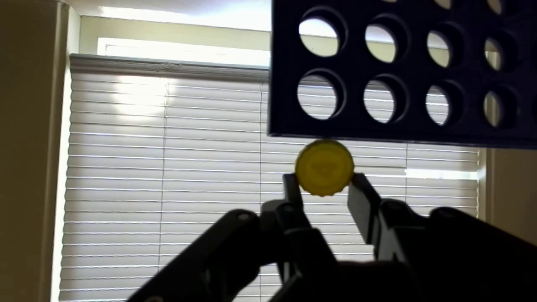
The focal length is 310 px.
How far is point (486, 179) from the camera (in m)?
0.67
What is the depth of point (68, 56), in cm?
58.1
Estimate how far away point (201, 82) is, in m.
0.62
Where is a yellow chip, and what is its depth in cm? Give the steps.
Location: (324, 165)
Opposite edges: (297, 178), (352, 157)
Span in pixels = sqrt((352 - 297)^2 + (178 - 157)^2) = 59 px
Physical span: about 3.0 cm
Distance from the camera = focal length * physical span / span in pixels = 310 * 3.0 / 59 = 15.8 cm
